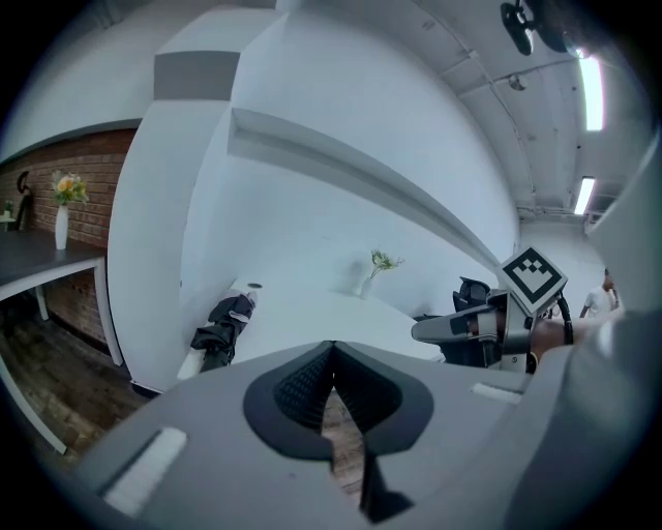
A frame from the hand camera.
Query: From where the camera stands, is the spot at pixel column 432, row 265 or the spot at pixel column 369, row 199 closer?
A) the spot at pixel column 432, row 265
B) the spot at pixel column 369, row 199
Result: B
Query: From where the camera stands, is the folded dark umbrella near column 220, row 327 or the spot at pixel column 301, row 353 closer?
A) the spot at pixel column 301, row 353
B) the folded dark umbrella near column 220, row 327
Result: A
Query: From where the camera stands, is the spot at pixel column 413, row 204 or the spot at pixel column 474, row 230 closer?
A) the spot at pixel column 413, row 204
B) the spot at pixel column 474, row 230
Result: A
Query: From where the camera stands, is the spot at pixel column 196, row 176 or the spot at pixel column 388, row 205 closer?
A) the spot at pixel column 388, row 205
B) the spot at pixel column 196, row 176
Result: B
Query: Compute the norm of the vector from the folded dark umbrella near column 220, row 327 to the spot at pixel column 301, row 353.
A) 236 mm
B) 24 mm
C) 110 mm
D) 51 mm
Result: A
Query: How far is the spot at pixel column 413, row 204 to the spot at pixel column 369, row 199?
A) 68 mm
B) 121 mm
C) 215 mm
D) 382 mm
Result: D
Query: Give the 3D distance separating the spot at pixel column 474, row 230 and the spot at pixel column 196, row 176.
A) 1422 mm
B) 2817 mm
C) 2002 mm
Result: C
